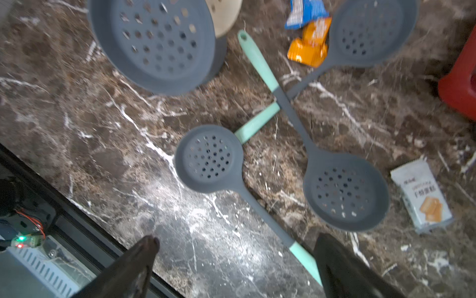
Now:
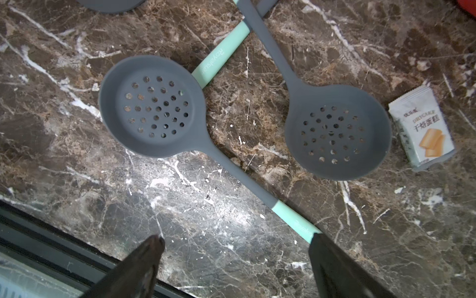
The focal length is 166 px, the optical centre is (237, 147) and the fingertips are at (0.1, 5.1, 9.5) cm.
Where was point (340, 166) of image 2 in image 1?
[348, 219]
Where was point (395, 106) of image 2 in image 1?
[396, 173]
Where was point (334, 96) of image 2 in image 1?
[343, 161]
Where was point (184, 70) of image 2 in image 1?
[230, 133]
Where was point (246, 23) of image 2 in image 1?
[277, 103]
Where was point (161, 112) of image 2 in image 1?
[211, 160]
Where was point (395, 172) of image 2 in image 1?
[400, 230]
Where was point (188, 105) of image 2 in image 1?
[229, 156]
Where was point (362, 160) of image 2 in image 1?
[367, 216]
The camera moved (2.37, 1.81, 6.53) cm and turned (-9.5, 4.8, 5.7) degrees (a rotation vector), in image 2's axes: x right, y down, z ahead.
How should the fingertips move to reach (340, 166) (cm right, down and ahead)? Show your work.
Match in image 1: (348, 219)
Lens distortion: small
Corrected for the turn = (348, 219) rotated by (9.5, -4.8, -5.7) degrees = (329, 176)
Parallax in x = 329 − 340 = -11 px
Pixels from centre = 329 − 237 = 92 px
Depth = (focal length × move right − pixels from centre × move ahead) / parallax = (166 × 2.37 − 92 × 6.53) / (-11) = (393.42 − 600.76) / (-11) = -207.34 / (-11) = 18.8 cm
Right of the camera ≈ 11.7 cm
Down from the camera ≈ 2.0 cm
From the fingertips = (right, down, depth) − fingertips = (11.7, 2.0, 18.8) − (0.1, 5.1, 9.5) = (11.6, -3.1, 9.3) cm
If I closed now, would that point be between the fingertips? no
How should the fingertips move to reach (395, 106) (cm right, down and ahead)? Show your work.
Match in image 1: (396, 173)
Lens distortion: small, but non-square pixels can throw off triangulation
Estimated depth ≈ 19.9 cm
Right of the camera ≈ 19.0 cm
Down from the camera ≈ -4.7 cm
From the fingertips = (right, down, depth) − fingertips = (19.0, -4.7, 19.9) − (0.1, 5.1, 9.5) = (18.9, -9.8, 10.4) cm
If I closed now, would that point be between the fingertips? no
